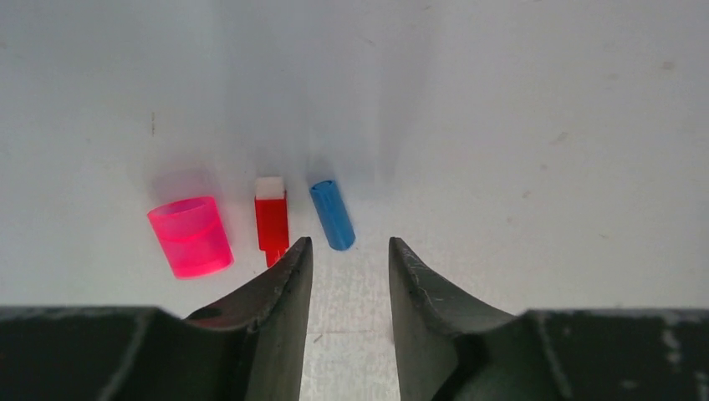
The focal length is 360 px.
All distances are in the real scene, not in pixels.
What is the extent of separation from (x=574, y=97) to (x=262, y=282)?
0.514 feet

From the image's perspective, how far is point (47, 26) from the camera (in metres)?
0.125

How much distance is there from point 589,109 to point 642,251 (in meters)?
0.095

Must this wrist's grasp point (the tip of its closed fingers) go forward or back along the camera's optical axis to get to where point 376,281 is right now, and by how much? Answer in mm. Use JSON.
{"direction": "forward", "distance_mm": 31}

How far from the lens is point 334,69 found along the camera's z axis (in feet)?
0.471

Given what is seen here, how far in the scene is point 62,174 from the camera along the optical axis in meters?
0.142

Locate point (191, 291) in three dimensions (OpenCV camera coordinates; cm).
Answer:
(-7.8, 4.3, 16.8)

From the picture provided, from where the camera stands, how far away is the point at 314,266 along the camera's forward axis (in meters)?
0.173

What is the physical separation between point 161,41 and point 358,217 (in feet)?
0.344

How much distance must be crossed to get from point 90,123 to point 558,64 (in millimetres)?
194

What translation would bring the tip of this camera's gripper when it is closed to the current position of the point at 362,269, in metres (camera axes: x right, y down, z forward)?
(0.005, 0.016, 0.028)

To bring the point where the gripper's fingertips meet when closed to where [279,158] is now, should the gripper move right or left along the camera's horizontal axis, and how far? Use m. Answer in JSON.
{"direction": "left", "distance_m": 0.030}

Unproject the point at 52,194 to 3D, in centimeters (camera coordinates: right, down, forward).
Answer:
(-12.4, -0.3, 14.4)

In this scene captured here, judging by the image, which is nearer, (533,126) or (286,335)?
(286,335)

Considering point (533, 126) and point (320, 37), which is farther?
point (533, 126)

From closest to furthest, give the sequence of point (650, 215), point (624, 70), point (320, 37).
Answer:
point (320, 37) < point (624, 70) < point (650, 215)

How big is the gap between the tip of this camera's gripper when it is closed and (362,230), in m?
0.021

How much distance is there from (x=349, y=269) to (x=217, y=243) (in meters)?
0.062

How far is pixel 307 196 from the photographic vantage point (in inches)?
6.31

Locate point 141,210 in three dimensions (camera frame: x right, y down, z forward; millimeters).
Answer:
(-91, 4, 152)

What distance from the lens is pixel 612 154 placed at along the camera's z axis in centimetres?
17.5

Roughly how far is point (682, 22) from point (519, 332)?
19.7 centimetres

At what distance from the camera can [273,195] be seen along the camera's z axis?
148mm

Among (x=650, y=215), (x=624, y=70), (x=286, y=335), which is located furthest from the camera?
(x=650, y=215)

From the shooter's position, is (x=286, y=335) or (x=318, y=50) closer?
(x=286, y=335)

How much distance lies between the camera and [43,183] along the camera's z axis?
0.142 m

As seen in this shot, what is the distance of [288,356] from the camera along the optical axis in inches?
3.64
